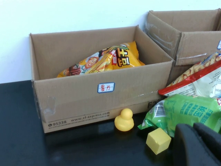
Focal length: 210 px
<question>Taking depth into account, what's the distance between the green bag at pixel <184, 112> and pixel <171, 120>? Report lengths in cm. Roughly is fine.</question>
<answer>5 centimetres</answer>
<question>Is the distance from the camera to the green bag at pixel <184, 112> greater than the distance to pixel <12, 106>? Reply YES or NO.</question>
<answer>NO</answer>
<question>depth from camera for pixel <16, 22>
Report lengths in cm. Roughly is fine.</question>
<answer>54 centimetres</answer>
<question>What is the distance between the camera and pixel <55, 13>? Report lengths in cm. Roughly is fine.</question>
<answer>56 centimetres</answer>
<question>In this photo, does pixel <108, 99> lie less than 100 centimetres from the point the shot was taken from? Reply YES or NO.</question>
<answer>YES</answer>
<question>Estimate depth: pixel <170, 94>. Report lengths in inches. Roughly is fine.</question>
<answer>20 inches</answer>
